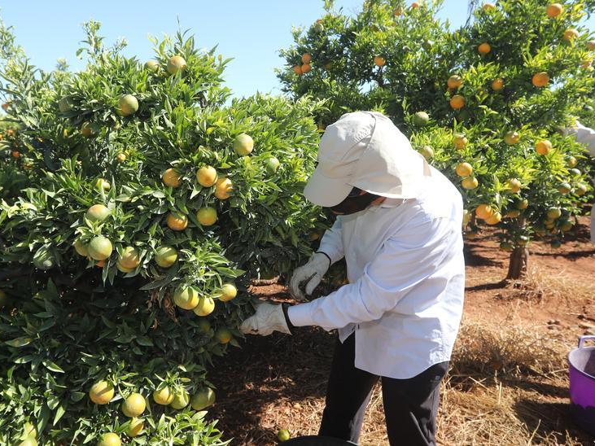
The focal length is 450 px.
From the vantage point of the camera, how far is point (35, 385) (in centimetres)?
173

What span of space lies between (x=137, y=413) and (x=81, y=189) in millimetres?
954

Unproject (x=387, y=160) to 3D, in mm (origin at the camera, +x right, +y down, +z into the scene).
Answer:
(330, -234, 1718)

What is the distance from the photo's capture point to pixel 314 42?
196 inches

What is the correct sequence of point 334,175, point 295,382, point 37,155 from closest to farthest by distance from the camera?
point 334,175
point 37,155
point 295,382

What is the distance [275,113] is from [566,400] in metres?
3.19

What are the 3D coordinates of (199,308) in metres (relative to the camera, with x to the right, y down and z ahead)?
(-0.41, 0.35, 1.78)

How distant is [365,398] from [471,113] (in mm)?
2471

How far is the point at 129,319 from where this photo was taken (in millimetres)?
2022

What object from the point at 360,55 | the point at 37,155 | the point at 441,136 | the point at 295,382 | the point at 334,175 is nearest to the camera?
the point at 334,175

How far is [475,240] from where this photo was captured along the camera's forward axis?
975 centimetres

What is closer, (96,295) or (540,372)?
(96,295)

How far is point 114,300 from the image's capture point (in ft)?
6.87

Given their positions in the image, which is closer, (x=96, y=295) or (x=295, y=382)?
(x=96, y=295)

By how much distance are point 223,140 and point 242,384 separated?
2228 millimetres

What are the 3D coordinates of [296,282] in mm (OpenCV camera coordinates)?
(-13, 290, 2202)

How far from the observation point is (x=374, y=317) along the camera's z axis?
75.1 inches

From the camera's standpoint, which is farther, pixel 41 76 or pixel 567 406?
pixel 567 406

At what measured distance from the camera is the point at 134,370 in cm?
189

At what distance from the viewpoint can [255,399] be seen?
3.24 meters

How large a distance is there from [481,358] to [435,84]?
2376 mm

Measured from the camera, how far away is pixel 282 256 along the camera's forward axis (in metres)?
2.22

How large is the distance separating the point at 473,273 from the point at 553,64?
4.23m
